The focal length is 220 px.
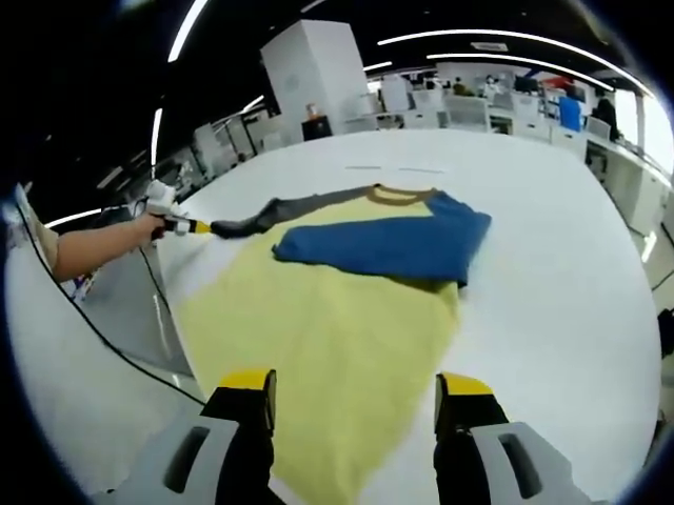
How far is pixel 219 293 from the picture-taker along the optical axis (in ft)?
1.007

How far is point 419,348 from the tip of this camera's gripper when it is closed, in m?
0.063

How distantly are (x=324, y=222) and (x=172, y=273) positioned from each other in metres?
0.424

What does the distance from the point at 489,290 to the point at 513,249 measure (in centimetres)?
7.6

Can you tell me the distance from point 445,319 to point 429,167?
378 mm

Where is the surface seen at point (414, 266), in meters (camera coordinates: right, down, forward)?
(0.069, -0.002, 0.226)

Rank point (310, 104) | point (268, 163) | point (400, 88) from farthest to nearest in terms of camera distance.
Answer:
point (310, 104) > point (400, 88) > point (268, 163)

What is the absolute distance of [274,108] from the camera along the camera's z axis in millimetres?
2842

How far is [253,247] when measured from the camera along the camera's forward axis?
1.225 feet

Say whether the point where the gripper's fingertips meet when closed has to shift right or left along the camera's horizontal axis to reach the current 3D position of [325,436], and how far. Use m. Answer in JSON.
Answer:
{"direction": "left", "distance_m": 0.029}

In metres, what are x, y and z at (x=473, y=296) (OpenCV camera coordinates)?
(0.120, 0.026, 0.190)

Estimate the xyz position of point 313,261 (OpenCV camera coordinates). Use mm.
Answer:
(-46, -10, 290)

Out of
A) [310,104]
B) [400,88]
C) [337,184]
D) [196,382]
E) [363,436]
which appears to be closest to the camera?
[363,436]

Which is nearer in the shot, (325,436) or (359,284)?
(325,436)

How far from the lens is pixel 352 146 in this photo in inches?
29.80

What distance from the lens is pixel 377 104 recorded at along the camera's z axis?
85.55 inches

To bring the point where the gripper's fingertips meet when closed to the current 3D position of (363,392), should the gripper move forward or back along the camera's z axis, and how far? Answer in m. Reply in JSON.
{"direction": "forward", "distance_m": 0.028}

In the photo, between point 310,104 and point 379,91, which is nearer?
point 379,91

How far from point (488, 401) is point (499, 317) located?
0.125m

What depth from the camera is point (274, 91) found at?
2.572 meters

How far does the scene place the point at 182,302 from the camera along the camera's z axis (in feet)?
1.067

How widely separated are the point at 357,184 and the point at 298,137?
3.244 m

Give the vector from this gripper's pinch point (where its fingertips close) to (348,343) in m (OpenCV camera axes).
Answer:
(-0.012, 0.012, 0.065)

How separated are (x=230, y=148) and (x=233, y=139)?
30.5cm

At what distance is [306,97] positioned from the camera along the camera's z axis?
7.850ft

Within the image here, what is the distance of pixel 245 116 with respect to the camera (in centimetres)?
375.8

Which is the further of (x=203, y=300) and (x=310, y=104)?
(x=310, y=104)
